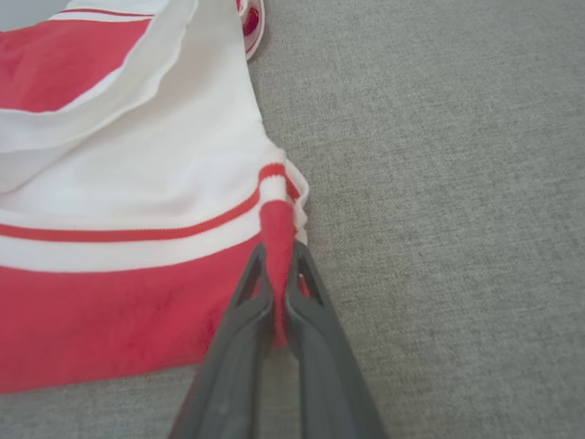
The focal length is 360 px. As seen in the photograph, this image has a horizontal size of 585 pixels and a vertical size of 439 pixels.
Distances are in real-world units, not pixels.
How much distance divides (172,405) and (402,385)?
0.217 feet

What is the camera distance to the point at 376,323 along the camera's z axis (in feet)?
0.333

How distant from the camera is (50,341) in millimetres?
113

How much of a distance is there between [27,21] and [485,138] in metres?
0.558

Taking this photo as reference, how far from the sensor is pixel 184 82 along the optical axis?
6.45 inches

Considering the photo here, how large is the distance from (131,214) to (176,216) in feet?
0.058

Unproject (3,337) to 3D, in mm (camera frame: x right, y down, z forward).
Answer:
(-97, 40, 114)

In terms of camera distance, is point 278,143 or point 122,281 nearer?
point 122,281

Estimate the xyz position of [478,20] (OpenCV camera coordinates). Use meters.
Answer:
(0.093, -0.099, 0.179)

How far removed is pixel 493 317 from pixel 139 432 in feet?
0.350

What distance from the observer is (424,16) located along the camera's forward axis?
7.44 inches

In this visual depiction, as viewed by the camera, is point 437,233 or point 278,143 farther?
point 278,143

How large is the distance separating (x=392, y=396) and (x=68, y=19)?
0.929 feet

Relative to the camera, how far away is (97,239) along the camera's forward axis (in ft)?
0.418

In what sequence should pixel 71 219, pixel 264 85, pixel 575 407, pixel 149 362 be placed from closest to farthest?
1. pixel 575 407
2. pixel 149 362
3. pixel 71 219
4. pixel 264 85

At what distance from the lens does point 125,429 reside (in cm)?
9.8

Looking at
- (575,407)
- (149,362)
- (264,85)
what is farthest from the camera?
(264,85)

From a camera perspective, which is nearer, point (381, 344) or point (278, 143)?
point (381, 344)

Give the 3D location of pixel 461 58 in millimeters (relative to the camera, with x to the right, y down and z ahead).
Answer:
(76, -72, 162)

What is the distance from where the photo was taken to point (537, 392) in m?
0.086

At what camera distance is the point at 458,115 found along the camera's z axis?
141 millimetres

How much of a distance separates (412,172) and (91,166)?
131 millimetres

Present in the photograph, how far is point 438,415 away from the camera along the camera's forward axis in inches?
3.43
